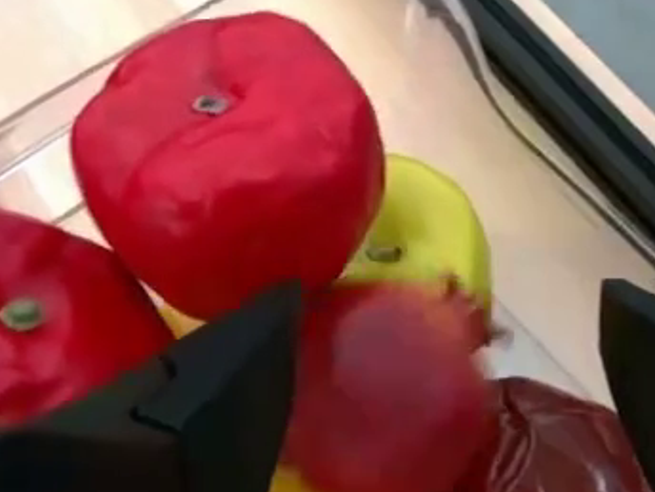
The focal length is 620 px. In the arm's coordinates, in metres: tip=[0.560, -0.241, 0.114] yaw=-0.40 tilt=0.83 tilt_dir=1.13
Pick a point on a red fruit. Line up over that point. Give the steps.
Red fruit: pixel (391, 391)
Where the gripper would land: (435, 342)
Gap right in the image ≈ -0.010 m
Gap up in the image ≈ -0.011 m
Image right, in the arm's axes = (cos(yaw), sin(yaw)) = (cos(-0.40), sin(-0.40)) = (0.921, -0.389)
Image up, in the arm's axes = (-sin(yaw), cos(yaw)) = (0.389, 0.921)
Move = gap right · image right + gap up · image up = -0.010 · (0.921, -0.389) + (-0.011) · (0.389, 0.921) = (-0.013, -0.006) m
Goal = tip + move = (0.560, -0.241) + (-0.013, -0.006) = (0.547, -0.247) m
Length of the move = √((-0.013)² + (-0.006)²) = 0.014 m
Lined up before moving (within 0.02 m)? 0.014 < 0.02, so yes
